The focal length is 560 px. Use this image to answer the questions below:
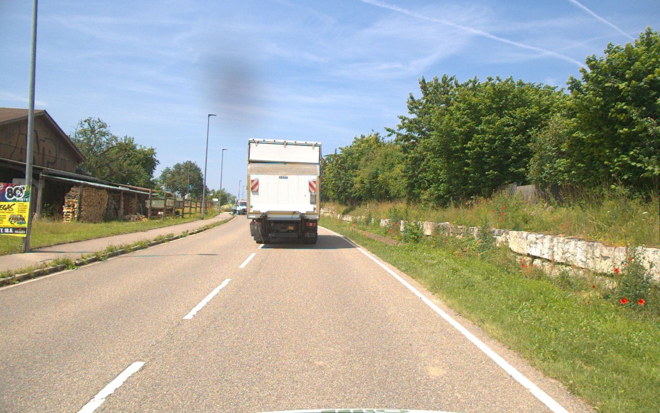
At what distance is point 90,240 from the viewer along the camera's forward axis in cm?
1830

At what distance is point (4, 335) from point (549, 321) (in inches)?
258

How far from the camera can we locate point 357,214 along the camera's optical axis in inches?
1755

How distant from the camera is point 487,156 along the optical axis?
22679 millimetres

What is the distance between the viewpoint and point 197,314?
7.75 meters

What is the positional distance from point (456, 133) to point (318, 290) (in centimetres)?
1443

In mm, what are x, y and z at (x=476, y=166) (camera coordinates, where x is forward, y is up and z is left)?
(22151, 1395, -5619)

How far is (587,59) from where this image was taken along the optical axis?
40.1 feet

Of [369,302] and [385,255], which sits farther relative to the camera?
[385,255]

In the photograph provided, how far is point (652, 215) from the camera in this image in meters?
10.2

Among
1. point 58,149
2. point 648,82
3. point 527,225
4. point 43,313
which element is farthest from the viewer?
point 58,149

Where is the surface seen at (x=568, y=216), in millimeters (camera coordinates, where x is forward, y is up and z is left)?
(12184, -284, -5119)

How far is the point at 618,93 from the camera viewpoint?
40.1 ft

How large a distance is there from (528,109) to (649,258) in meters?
13.6

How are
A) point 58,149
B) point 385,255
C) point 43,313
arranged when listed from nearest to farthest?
1. point 43,313
2. point 385,255
3. point 58,149

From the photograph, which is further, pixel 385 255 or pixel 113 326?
pixel 385 255

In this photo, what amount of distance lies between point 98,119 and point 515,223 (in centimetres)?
5214

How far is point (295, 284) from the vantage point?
35.0 ft

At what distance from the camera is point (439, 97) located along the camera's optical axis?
31242 mm

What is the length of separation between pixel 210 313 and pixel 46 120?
119ft

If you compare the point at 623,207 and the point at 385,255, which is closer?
the point at 623,207

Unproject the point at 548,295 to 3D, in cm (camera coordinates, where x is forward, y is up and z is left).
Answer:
(922, -145, -354)

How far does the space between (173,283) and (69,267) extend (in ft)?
11.0
